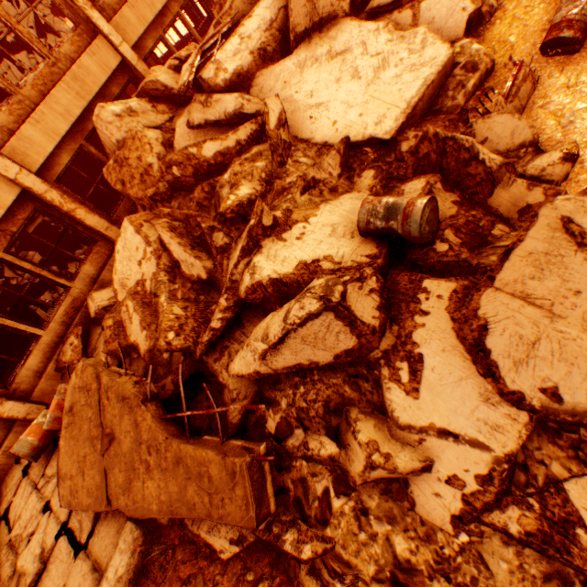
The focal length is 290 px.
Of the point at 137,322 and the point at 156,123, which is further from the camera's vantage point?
the point at 156,123

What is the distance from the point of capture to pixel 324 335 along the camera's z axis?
3.12m

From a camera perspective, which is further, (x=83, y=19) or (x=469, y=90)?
(x=83, y=19)

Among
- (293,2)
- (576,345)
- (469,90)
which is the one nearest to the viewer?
(576,345)

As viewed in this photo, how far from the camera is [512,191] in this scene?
383 centimetres

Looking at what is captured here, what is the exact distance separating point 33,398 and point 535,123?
1172 cm

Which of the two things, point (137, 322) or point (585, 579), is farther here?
point (137, 322)

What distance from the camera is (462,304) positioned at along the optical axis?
295 cm

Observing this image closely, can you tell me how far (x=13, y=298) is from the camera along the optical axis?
41.2ft

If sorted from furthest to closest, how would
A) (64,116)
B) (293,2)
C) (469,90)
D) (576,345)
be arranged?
(64,116) > (293,2) > (469,90) > (576,345)

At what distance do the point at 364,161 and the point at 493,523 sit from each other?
5.24 m

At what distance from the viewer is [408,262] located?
12.6ft

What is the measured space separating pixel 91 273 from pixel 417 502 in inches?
361

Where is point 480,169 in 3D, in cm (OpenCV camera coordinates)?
(248, -165, 389)

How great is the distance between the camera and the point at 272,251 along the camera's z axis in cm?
392

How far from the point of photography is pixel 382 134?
5.09 meters

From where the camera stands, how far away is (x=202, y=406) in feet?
15.2

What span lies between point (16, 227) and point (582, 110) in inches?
439

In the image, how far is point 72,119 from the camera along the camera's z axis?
7777 mm

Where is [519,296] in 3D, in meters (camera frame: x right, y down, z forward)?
(1.96, 0.03, 2.54)

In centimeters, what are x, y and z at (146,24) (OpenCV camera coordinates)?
(-464, -848, 924)

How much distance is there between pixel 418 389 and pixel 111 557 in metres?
4.79

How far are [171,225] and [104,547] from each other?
5.27m
